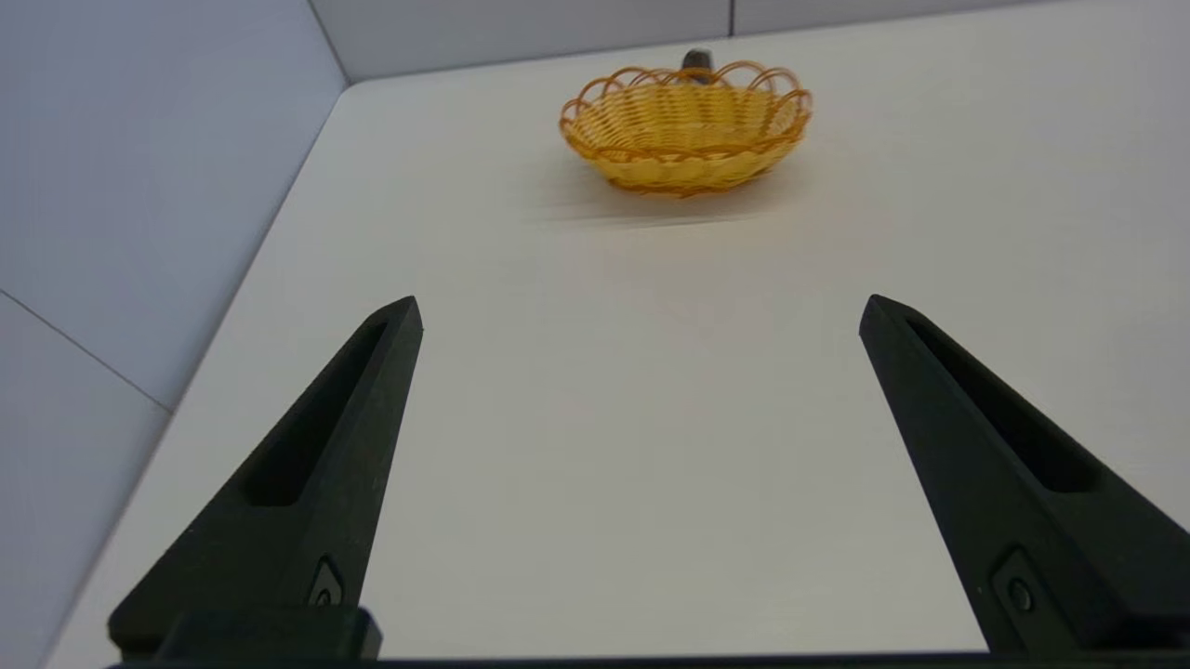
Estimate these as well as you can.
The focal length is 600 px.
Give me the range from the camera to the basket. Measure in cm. 48.0
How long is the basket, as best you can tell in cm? 17.1
